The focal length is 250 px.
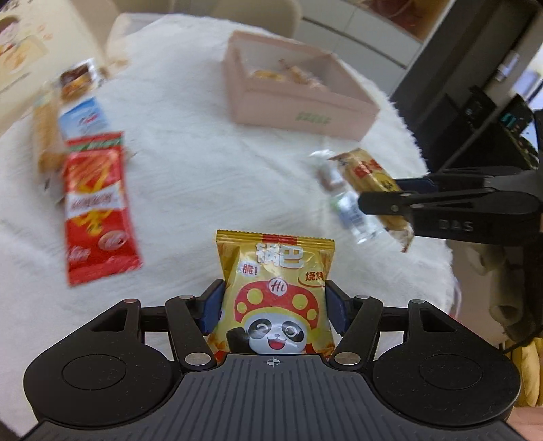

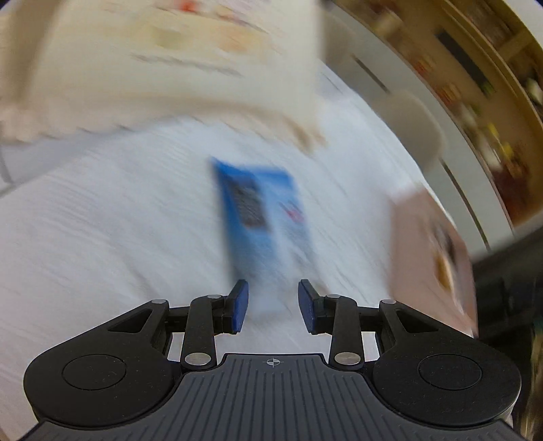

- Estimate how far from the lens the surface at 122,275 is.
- about 5.7 inches
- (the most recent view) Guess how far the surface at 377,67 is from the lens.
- about 41.6 inches
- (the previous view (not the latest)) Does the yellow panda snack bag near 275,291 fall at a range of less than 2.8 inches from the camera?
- no
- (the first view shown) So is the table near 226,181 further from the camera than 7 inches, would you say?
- yes
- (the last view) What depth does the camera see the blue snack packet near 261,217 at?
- about 8.4 inches
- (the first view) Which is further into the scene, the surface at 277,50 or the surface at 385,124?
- the surface at 385,124
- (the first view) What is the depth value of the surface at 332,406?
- about 1.7 inches
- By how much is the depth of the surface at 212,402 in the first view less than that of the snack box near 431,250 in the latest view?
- 9.6 inches
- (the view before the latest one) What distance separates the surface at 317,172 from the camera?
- about 11.3 inches
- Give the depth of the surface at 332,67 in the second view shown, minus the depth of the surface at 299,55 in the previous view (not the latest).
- 27.1 inches
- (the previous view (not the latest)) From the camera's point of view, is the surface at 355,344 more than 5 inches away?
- no
